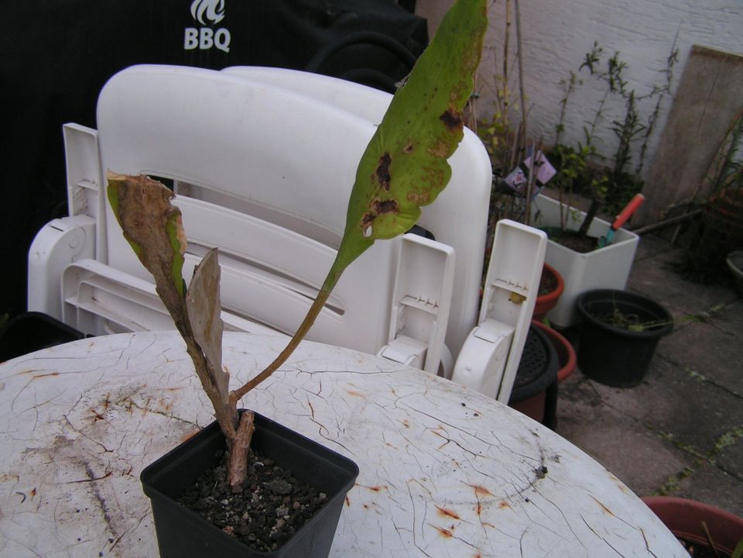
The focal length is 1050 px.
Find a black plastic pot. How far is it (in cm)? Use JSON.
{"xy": [615, 341], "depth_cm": 209.6}
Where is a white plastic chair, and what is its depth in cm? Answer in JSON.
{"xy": [261, 213], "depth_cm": 153.1}
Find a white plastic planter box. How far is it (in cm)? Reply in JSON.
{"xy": [583, 264], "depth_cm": 218.1}
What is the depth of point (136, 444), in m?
1.176
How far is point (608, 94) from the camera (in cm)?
293.6
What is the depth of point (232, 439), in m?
1.007
